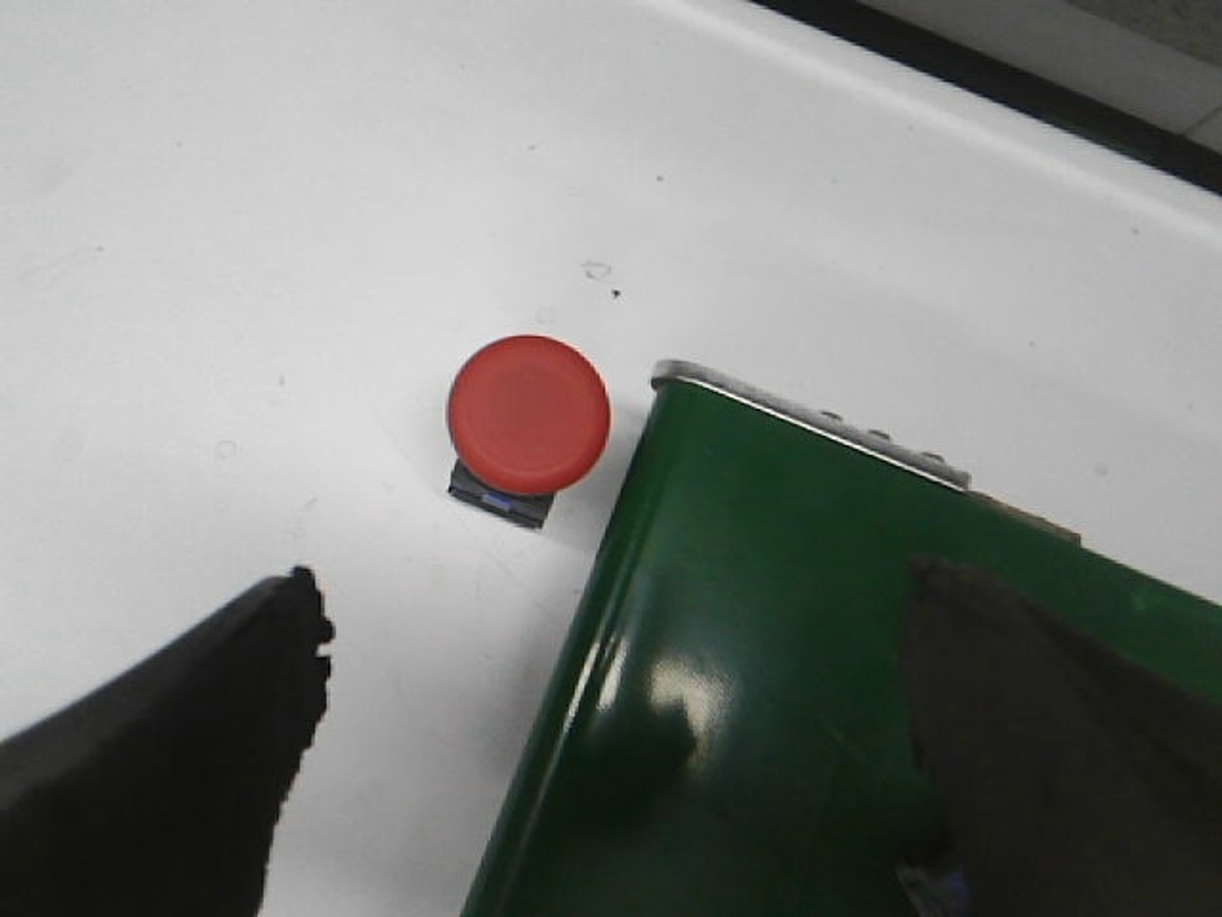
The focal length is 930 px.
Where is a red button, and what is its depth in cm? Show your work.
Pixel: (527, 415)
Endpoints: (447, 415), (610, 415)
Apparent size = 610 − 447 = 163 px
Actual size ≈ 3.8 cm
Depth = focal length × actual size ÷ apparent size = 930 × 3.8 ÷ 163 = 21.7 cm
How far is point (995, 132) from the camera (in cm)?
33.9
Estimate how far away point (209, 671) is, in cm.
8.7
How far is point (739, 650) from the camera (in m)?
0.218
